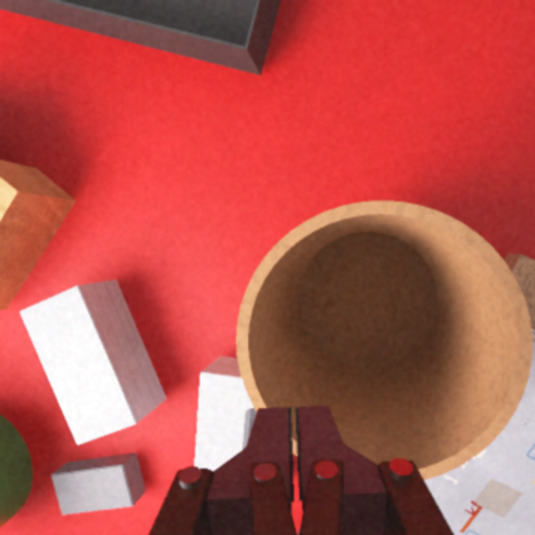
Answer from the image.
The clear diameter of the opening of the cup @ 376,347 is 9.0 cm.
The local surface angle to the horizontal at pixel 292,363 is 89°.
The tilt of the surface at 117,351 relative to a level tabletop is 90°.
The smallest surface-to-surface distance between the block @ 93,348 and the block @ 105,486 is 2.7 cm.
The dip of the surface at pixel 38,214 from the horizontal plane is 90°.
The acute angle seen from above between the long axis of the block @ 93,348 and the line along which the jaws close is 70°.
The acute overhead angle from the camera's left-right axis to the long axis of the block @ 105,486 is 13°.
